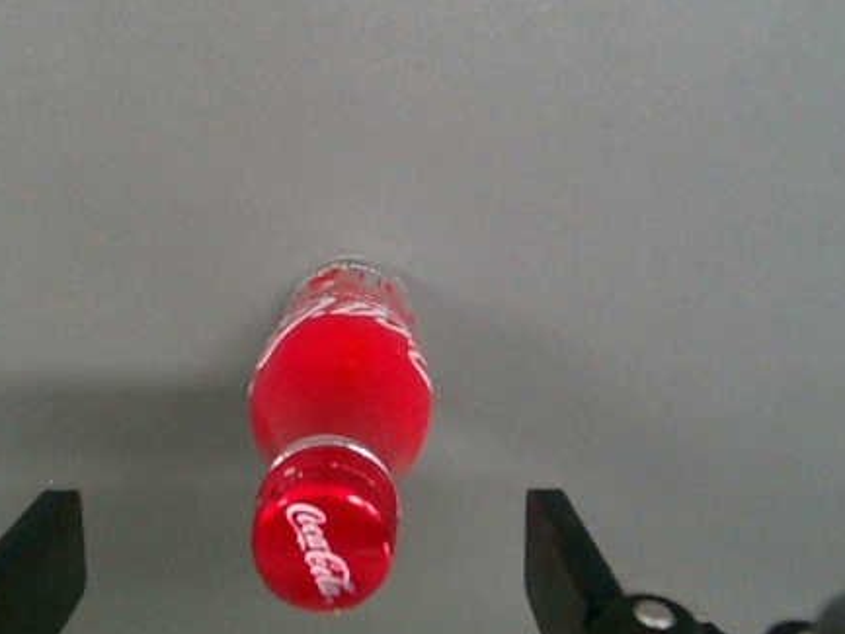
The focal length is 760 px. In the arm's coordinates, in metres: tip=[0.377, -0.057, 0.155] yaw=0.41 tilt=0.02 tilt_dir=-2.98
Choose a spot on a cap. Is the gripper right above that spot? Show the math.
Cap: at (322, 551)
Going straight down, the gripper lands at: (296, 504)
Offset right in the picture ~ 0.007 m
Offset up in the picture ~ 0.003 m
Picture right, in the arm's axes = (cos(yaw), sin(yaw)) = (cos(0.41), sin(0.41)) = (0.917, 0.399)
Picture up, in the arm's axes = (-sin(yaw), cos(yaw)) = (-0.399, 0.917)
Move = offset right * picture right + offset up * picture up = 0.007 * (0.917, 0.399) + 0.003 * (-0.399, 0.917) = (0.005, 0.006) m
Target = tip + move = (0.377, -0.057) + (0.005, 0.006) = (0.382, -0.051) m
Length of the move = sqrt(0.005**2 + 0.006**2) = 0.008 m
Lined up (within 0.02 m)? 0.008 < 0.02, so yes
